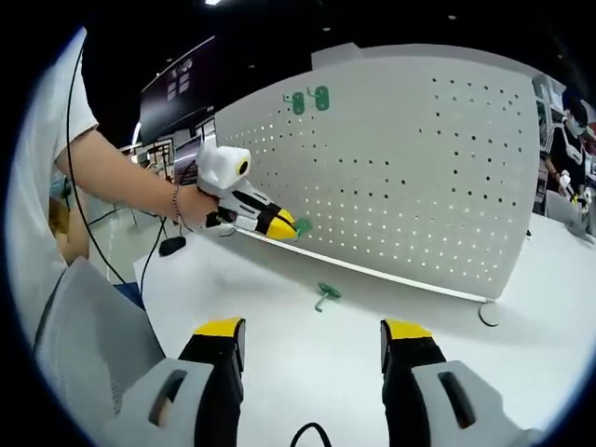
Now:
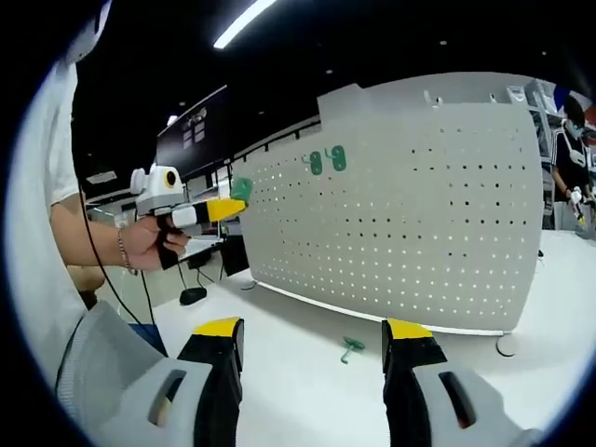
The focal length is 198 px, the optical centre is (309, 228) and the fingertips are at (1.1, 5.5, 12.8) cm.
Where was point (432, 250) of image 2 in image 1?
[416, 212]
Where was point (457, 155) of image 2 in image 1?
[451, 120]
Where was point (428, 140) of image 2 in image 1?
[422, 97]
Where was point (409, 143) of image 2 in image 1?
[399, 97]
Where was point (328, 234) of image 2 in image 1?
[309, 181]
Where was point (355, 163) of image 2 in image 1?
[339, 105]
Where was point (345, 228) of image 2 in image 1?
[328, 178]
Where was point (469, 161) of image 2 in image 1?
[463, 130]
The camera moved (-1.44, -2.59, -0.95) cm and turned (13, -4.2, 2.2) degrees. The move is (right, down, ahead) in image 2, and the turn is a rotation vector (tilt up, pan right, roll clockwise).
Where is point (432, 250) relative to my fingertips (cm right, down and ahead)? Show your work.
In image 1: (416, 212)
Lens distortion: too large to triangulate
Estimated depth ≈ 26.3 cm
Right of the camera ≈ 19.1 cm
Down from the camera ≈ 3.4 cm
Offset = (right, down, depth) - fingertips = (19.1, 3.4, 26.3) - (1.1, 5.5, 12.8) = (18.0, -2.1, 13.5) cm
Between the fingers? no
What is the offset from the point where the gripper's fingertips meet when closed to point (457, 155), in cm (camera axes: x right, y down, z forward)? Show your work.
In image 1: (451, 120)
Lens distortion: too large to triangulate
Estimated depth ≈ 20.5 cm
Right of the camera ≈ 20.8 cm
Down from the camera ≈ -10.4 cm
Offset = (right, down, depth) - fingertips = (20.8, -10.4, 20.5) - (1.1, 5.5, 12.8) = (19.7, -15.9, 7.7) cm
Between the fingers? no
